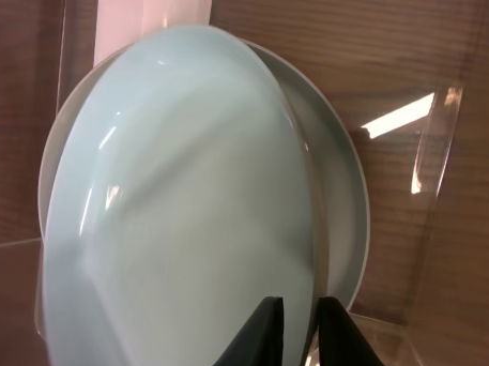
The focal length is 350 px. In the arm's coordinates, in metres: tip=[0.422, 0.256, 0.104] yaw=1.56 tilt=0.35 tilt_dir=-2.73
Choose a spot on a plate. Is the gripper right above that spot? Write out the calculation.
Plate: at (137, 261)
Spot straight below the gripper: (323, 229)
Gap right in the image ≈ -0.080 m
Gap up in the image ≈ -0.005 m
Image right, in the arm's axes = (cos(yaw), sin(yaw)) = (cos(1.56), sin(1.56)) = (0.011, 1.000)
Image up, in the arm's axes = (-sin(yaw), cos(yaw)) = (-1.000, 0.011)
Move = gap right × image right + gap up × image up = -0.080 × (0.011, 1.000) + (-0.005) × (-1.000, 0.011) = (0.004, -0.080) m
Target = tip + move = (0.422, 0.256) + (0.004, -0.080) = (0.426, 0.176) m
Length of the move = √(0.004² + (-0.080)²) = 0.080 m
Lined up (within 0.02 m)? 0.080 ≥ 0.02, so no
